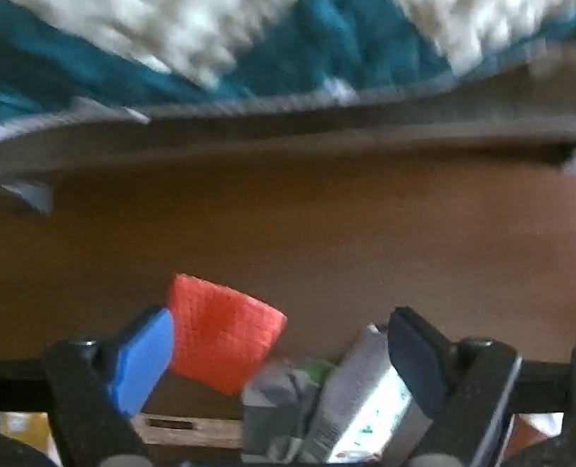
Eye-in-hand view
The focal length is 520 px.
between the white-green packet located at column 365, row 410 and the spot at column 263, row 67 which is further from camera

The white-green packet located at column 365, row 410 is more distant.

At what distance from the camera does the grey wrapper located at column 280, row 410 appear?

Approximately 40.3 cm.

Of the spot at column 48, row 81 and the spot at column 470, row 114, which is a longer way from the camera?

The spot at column 470, row 114 is the more distant one.

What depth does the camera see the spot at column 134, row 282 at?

Estimated at 48.6 cm.

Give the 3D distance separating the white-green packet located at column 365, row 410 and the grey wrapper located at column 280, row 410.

About 6.9 cm apart.

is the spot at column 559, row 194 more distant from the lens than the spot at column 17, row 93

Yes.

